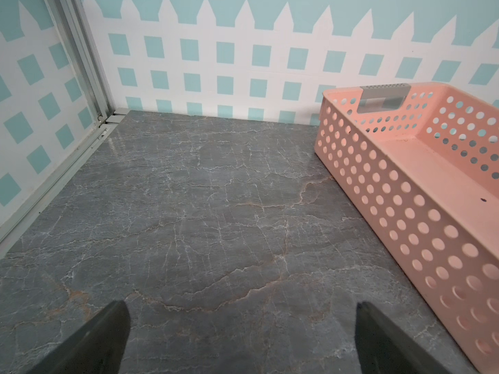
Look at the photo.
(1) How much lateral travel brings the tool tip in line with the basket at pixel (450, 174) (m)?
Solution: Close to 0.298 meters right.
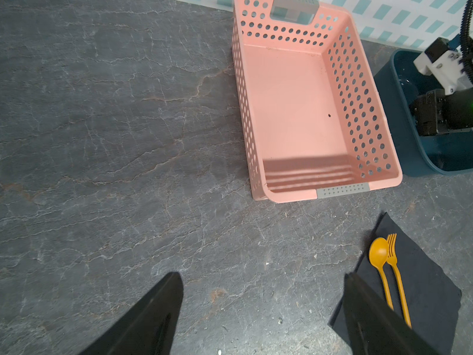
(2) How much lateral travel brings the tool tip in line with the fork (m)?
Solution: Close to 0.223 meters right.
